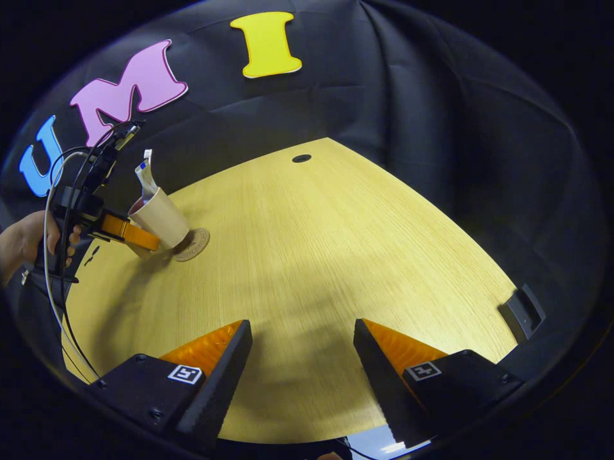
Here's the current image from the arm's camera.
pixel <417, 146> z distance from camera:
49.0 cm.
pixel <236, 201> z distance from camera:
43.4 cm.
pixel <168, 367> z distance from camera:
5.9 cm.
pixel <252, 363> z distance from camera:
16.7 cm.
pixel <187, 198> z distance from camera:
53.4 cm.
